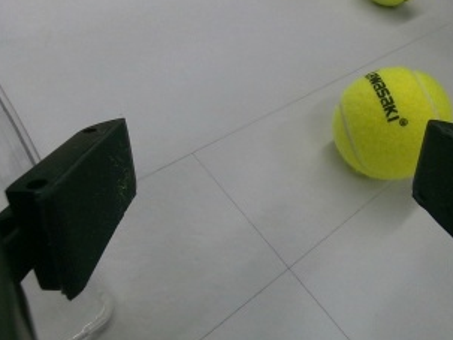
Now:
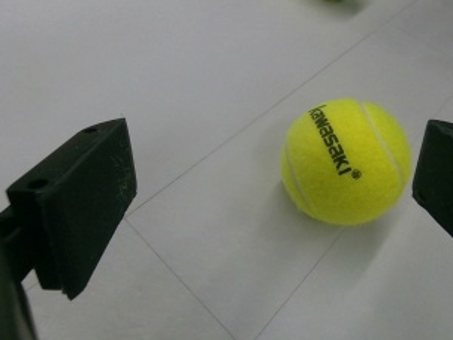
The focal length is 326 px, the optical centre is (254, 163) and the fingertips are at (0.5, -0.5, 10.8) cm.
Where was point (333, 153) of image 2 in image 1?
[384, 104]
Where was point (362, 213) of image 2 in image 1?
[405, 161]
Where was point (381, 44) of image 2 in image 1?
[430, 47]
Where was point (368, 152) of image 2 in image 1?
[416, 104]
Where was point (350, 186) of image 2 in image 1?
[397, 132]
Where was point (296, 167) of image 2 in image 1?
[349, 117]
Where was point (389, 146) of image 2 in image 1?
[434, 102]
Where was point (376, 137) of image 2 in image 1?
[423, 93]
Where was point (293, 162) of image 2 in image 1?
[347, 113]
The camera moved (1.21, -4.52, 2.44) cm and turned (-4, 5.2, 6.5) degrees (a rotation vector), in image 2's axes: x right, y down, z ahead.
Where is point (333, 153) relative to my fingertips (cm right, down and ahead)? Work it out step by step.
Same point in image 1: (384, 104)
Lens distortion: small
Without the rotation = (384, 104) rotated by (4, -5.2, -6.5) degrees = (344, 70)
Parallax in y = 70 - 153 = -83 px
Pixels from centre = 70 - 163 = -93 px
Depth = (focal length · move down - pixels from centre · move ahead) / parallax = (326 · (-4.52) - (-93) · 2.44) / (-83) = (-1473.52 - (-226.92)) / (-83) = -1246.6 / (-83) = 15.0 cm
Right of the camera = (x - centre x) · depth / focal length = (333 - 254) · 15.0 / 326 = 3.6 cm
Down from the camera = (y - centre y) · depth / focal length = (153 - 163) · 15.0 / 326 = -0.5 cm
From the fingertips = (right, down, depth) - fingertips = (3.6, -0.5, 15.0) - (0.5, -0.5, 10.8) = (3.1, 0.0, 4.2) cm
Would the fingertips close on that exact spot? no
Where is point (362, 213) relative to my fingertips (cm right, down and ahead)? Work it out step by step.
Same point in image 1: (405, 161)
Lens distortion: small
Without the rotation = (405, 161) rotated by (4, -5.2, -6.5) degrees = (369, 124)
Parallax in y = 124 - 213 = -89 px
Pixels from centre = 124 - 163 = -39 px
Depth = (focal length · move down - pixels from centre · move ahead) / parallax = (326 · (-4.52) - (-39) · 2.44) / (-89) = (-1473.52 - (-95.16)) / (-89) = -1378.36 / (-89) = 15.5 cm
Right of the camera = (x - centre x) · depth / focal length = (362 - 254) · 15.5 / 326 = 5.1 cm
Down from the camera = (y - centre y) · depth / focal length = (213 - 163) · 15.5 / 326 = 2.4 cm
From the fingertips = (right, down, depth) - fingertips = (5.1, 2.4, 15.5) - (0.5, -0.5, 10.8) = (4.6, 2.9, 4.7) cm
Would the fingertips close on that exact spot? no
